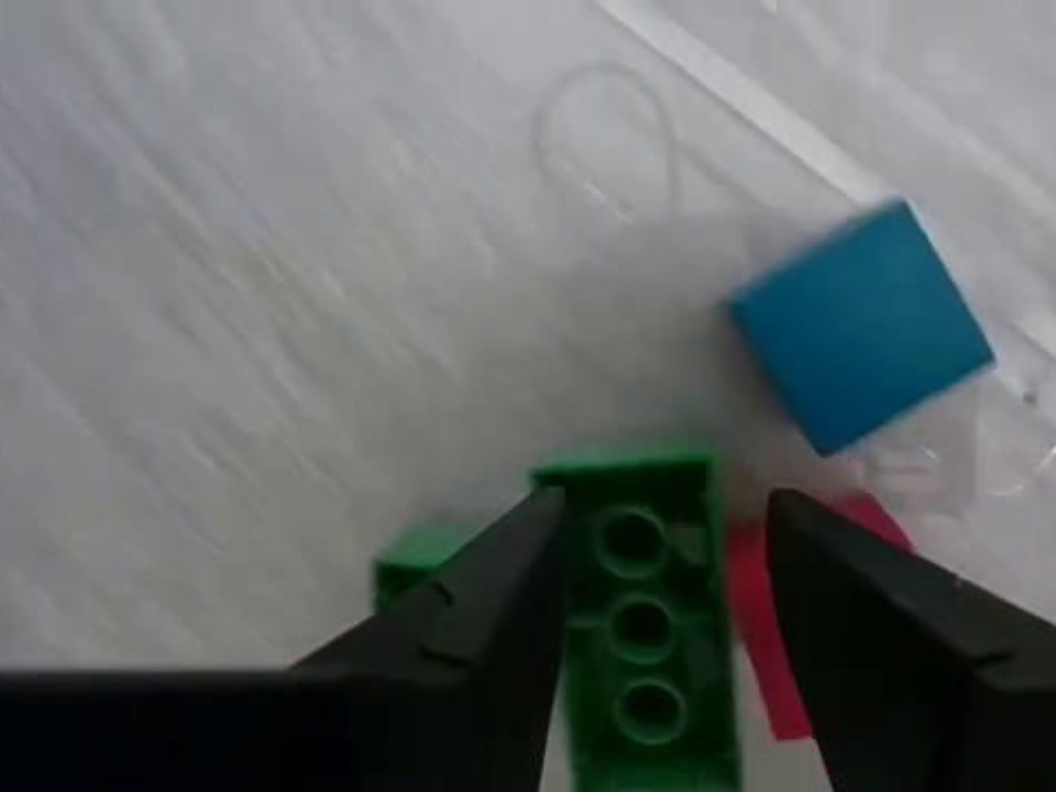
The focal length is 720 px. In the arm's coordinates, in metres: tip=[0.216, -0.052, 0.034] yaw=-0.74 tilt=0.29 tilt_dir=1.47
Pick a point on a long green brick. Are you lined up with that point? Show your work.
Long green brick: pixel (643, 641)
Spot straight below the gripper: (676, 497)
Error right in the image ≈ -0.005 m
Error up in the image ≈ -0.027 m
Image right, in the arm's axes = (cos(yaw), sin(yaw)) = (cos(-0.74), sin(-0.74)) = (0.738, -0.674)
Image up, in the arm's axes = (-sin(yaw), cos(yaw)) = (0.674, 0.738)
Move = error right · image right + error up · image up = -0.005 · (0.738, -0.674) + (-0.027) · (0.674, 0.738) = (-0.022, -0.017) m
New position = tip + move = (0.216, -0.052) + (-0.022, -0.017) = (0.194, -0.069) m
Distance to move = √((-0.022)² + (-0.017)²) = 0.028 m
Lined up (within 0.02 m)? 0.028 ≥ 0.02, so no
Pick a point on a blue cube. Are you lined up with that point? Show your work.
Blue cube: pixel (863, 328)
Spot straight below the gripper: (676, 497)
Error right in the image ≈ 0.028 m
Error up in the image ≈ 0.028 m
Image right, in the arm's axes = (cos(yaw), sin(yaw)) = (cos(-0.74), sin(-0.74)) = (0.738, -0.674)
Image up, in the arm's axes = (-sin(yaw), cos(yaw)) = (0.674, 0.738)
Move = error right · image right + error up · image up = 0.028 · (0.738, -0.674) + 0.028 · (0.674, 0.738) = (0.040, 0.002) m
New position = tip + move = (0.216, -0.052) + (0.040, 0.002) = (0.256, -0.050) m
Distance to move = √(0.040² + 0.002²) = 0.040 m
Lined up (within 0.02 m)? 0.040 ≥ 0.02, so no
